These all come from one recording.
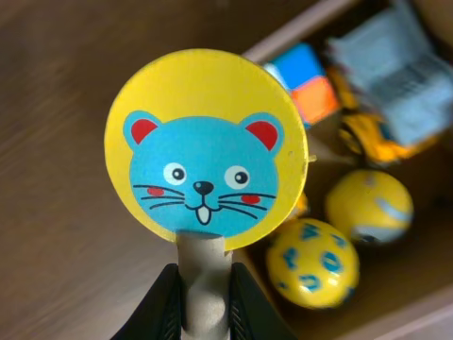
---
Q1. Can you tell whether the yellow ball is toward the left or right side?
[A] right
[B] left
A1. A

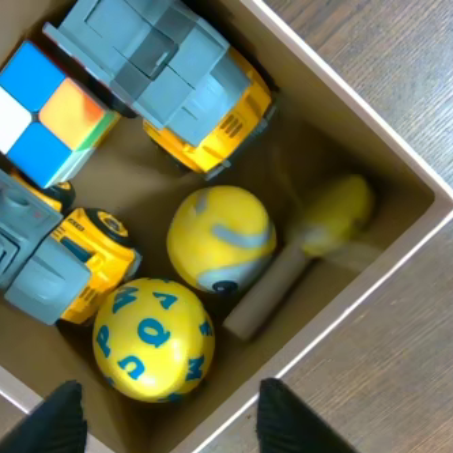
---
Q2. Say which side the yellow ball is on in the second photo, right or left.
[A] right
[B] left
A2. B

